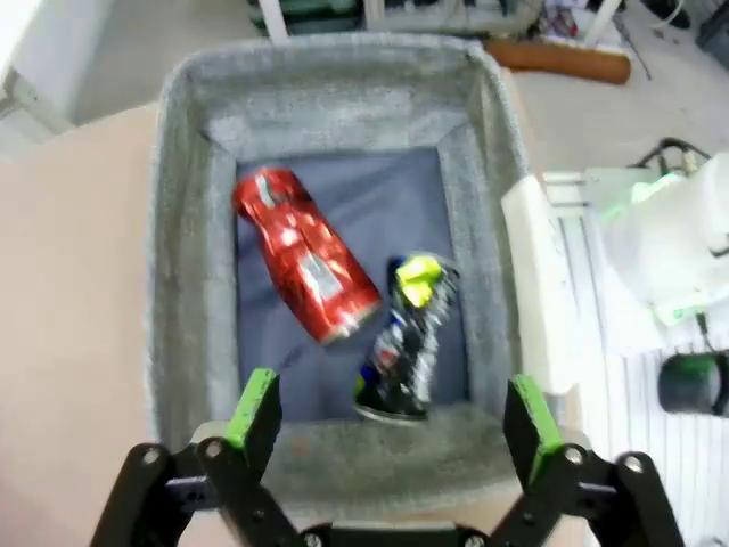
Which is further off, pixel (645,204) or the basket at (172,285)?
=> Pixel (645,204).
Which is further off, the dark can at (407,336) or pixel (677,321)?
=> Pixel (677,321).
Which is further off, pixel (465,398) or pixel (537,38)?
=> Pixel (537,38).
